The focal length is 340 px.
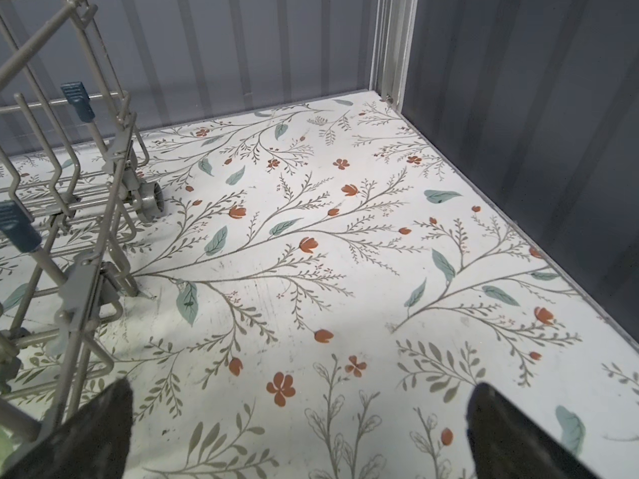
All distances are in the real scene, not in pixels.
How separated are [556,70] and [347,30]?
0.25 metres

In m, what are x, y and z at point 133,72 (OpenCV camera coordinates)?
(-0.221, -0.184, 0.375)

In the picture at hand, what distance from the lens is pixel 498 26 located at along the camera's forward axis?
12.24 inches

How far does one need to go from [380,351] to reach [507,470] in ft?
0.42

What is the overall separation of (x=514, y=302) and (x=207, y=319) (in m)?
0.21

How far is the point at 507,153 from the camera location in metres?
0.34

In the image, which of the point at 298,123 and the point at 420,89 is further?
the point at 420,89

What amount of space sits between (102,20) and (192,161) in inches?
6.83

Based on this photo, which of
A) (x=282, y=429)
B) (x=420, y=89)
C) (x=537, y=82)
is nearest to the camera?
(x=282, y=429)

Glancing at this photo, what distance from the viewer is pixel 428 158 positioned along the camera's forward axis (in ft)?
1.15

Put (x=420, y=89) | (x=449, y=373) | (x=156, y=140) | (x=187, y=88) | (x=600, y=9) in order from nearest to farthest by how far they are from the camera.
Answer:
1. (x=449, y=373)
2. (x=600, y=9)
3. (x=156, y=140)
4. (x=187, y=88)
5. (x=420, y=89)

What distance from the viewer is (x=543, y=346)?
22.0cm

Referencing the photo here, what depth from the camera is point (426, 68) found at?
42.7cm

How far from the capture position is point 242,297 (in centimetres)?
24.0

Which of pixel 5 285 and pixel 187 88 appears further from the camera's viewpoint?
pixel 187 88

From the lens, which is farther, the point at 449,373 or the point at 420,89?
the point at 420,89

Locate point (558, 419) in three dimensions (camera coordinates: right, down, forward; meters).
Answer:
(0.126, 0.088, 0.195)

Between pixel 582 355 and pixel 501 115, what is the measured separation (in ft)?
0.70

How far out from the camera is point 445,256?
26.6 cm

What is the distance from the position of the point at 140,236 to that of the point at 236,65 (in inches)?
9.61

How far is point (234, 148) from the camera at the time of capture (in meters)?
0.36

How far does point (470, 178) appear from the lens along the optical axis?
39.8cm

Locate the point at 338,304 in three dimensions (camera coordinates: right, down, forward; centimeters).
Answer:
(1.2, 4.1, 23.8)
